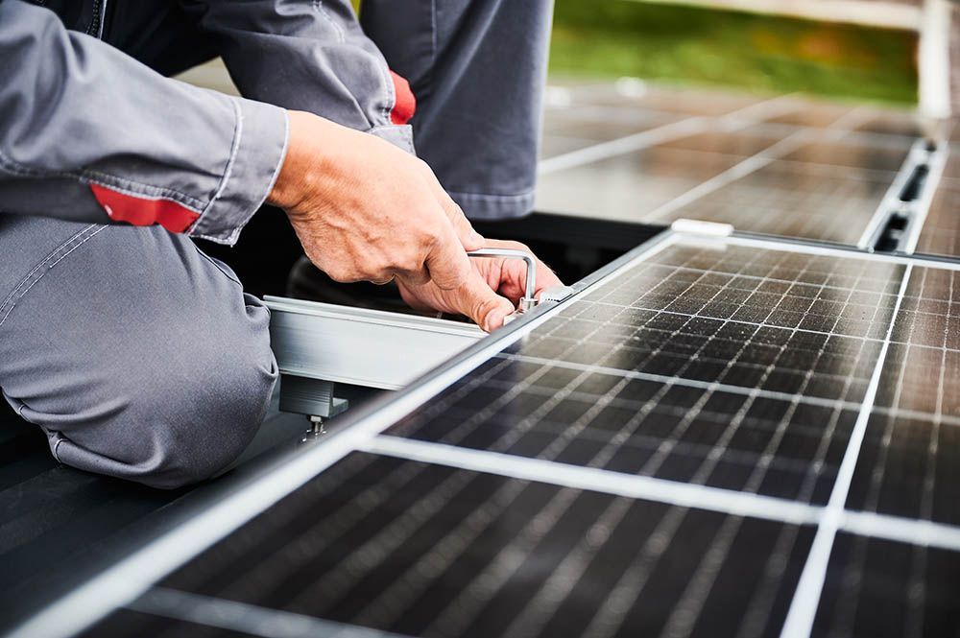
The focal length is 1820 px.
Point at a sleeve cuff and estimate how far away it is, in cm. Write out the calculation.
Pixel: (245, 171)
Opposite edges: (216, 242), (272, 106)
Span in pixels = sqrt((272 - 216)^2 + (242 - 106)^2) = 147 px
Physical span ≈ 12.0 cm
Distance = focal length * physical span / span in pixels = 1820 * 12.0 / 147 = 148.6 cm
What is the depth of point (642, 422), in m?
1.280
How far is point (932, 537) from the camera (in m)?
1.128
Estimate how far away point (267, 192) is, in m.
1.504
